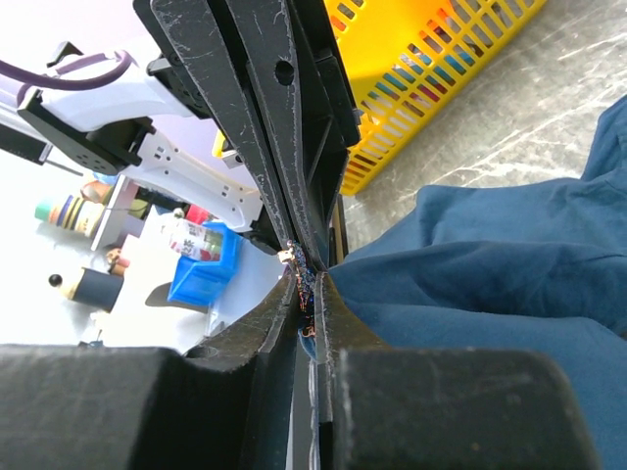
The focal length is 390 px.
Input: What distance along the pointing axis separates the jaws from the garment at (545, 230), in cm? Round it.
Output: Around 13 centimeters to go.
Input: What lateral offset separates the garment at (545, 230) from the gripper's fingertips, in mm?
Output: 197 millimeters to the right.
